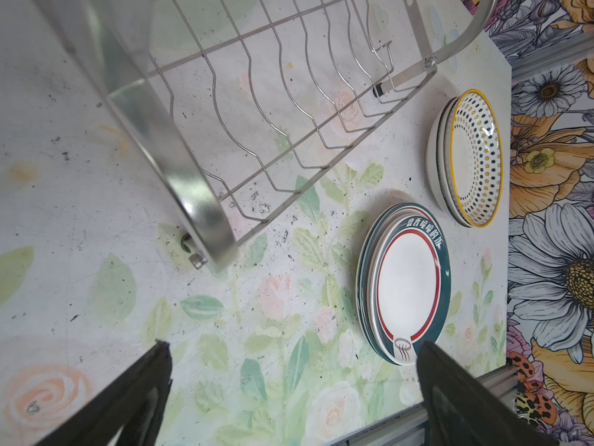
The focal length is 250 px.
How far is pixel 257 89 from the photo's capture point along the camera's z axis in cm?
24.5

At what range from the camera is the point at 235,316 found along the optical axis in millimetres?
234

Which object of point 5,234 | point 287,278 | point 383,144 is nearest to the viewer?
point 5,234

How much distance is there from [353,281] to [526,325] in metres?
0.62

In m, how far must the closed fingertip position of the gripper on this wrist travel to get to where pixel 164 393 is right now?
0.05

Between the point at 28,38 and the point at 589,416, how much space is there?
100.4cm

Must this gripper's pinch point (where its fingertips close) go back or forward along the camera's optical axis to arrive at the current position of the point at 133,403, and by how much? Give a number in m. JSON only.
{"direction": "back", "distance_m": 0.022}

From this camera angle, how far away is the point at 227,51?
22.8 centimetres

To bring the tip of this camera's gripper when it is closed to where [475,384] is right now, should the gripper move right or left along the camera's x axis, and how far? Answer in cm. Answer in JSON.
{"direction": "right", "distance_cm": 5.1}

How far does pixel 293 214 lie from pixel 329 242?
0.195 ft

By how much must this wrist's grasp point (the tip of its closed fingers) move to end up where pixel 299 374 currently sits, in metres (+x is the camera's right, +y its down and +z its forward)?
(0.002, 0.103, 0.176)

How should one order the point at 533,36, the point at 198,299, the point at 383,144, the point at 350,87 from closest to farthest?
1. the point at 198,299
2. the point at 350,87
3. the point at 383,144
4. the point at 533,36

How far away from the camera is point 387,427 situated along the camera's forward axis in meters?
0.35

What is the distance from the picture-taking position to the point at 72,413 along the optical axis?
17.1cm

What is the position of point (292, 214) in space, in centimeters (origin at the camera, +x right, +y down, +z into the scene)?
(-0.5, -0.9, 26.9)

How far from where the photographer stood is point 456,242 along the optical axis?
471 millimetres

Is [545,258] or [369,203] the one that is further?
[545,258]

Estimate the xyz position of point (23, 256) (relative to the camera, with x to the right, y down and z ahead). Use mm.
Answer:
(-172, 20, 157)

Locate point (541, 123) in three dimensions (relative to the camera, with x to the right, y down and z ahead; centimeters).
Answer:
(64.0, -24.4, 64.4)

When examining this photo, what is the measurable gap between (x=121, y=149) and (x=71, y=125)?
31 millimetres

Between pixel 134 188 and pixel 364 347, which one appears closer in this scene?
pixel 134 188

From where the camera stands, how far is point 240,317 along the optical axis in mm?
236

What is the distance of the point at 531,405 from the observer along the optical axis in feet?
2.00

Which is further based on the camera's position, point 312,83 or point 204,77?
point 312,83

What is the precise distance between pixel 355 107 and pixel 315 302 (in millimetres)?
235

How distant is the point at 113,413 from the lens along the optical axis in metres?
0.07

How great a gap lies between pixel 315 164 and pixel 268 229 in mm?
92
